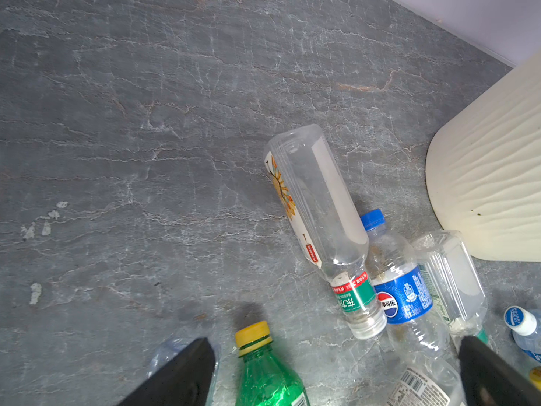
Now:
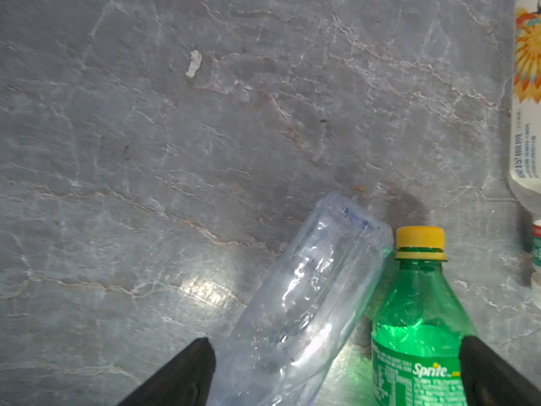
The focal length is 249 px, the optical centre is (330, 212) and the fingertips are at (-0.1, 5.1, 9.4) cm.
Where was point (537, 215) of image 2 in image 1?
[326, 280]
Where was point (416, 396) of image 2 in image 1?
out of view
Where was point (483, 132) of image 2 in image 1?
[282, 236]
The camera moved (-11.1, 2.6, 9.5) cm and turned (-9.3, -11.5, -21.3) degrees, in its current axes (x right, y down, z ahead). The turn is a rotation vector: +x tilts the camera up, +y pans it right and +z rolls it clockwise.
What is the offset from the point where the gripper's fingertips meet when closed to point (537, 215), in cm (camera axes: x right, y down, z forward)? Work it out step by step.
In image 1: (326, 280)
Lens distortion: small
Without the rotation = (326, 280) rotated by (9.3, 11.5, 21.3) degrees = (358, 242)
Shift in x = 358 - 537 = -179 px
Pixels from centre = 358 - 330 = 28 px
Depth = (focal length * move right - pixels from centre * move ahead) / shift = (249 * (-11.1) - 28 * 9.5) / (-179) = (-2763.9 - 266) / (-179) = -3029.9 / (-179) = 16.9 cm
Right of the camera = (x - centre x) * depth / focal length = (537 - 330) * 16.9 / 249 = 14.0 cm
Down from the camera = (y - centre y) * depth / focal length = (215 - 212) * 16.9 / 249 = 0.2 cm
From the fingertips = (right, down, depth) - fingertips = (14.0, 0.2, 16.9) - (-0.1, 5.1, 9.4) = (14.1, -4.9, 7.5) cm
Is that point where the fingertips would close? no
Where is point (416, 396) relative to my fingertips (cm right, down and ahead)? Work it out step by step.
In image 1: out of view, so can't triangulate
Estimated depth ~ 12.6 cm
Right of the camera ~ 4.3 cm
Down from the camera ~ 8.7 cm
From the fingertips = (right, down, depth) - fingertips = (4.3, 8.7, 12.6) - (-0.1, 5.1, 9.4) = (4.4, 3.6, 3.2) cm
Is that point where the fingertips would close? no
